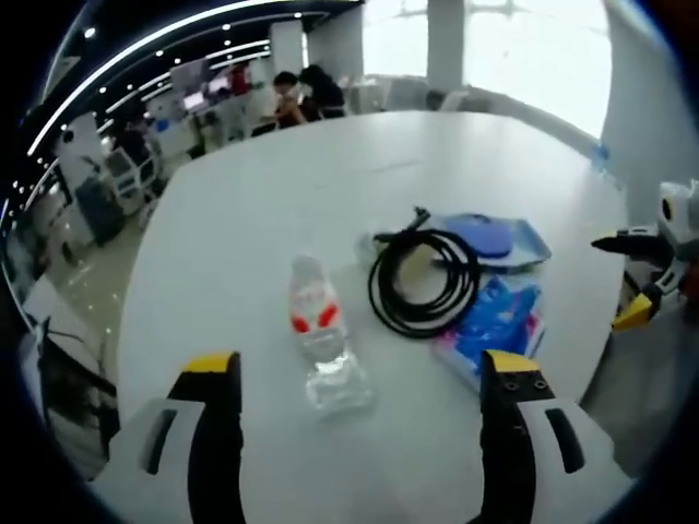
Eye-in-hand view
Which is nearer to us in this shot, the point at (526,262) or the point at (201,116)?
point at (526,262)
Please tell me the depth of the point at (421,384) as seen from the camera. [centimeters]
19.2
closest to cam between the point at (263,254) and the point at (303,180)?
point at (263,254)
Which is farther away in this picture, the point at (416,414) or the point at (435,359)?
point at (435,359)
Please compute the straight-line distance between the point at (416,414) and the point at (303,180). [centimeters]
47.3
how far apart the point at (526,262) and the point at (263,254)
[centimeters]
38.7
